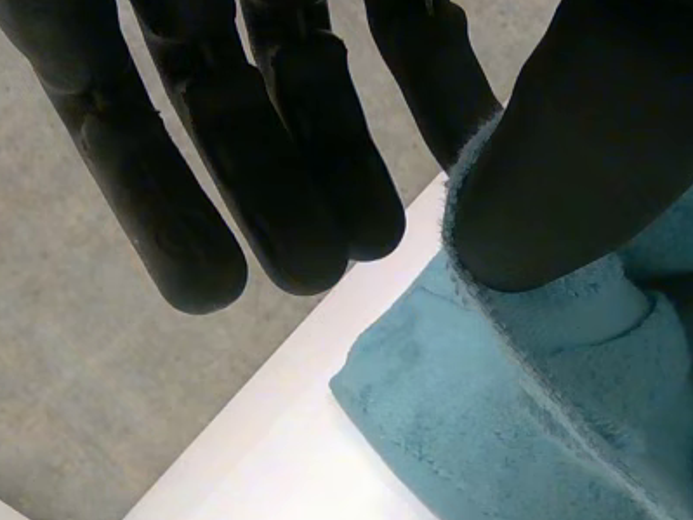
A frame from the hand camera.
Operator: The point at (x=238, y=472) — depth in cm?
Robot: 52.8cm
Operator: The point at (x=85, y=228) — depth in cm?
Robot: 64.2cm
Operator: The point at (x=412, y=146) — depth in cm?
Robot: 70.4cm
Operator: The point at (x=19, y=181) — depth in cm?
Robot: 62.6cm
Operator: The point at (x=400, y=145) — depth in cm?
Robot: 70.1cm
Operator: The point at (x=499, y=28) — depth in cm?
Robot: 71.2cm
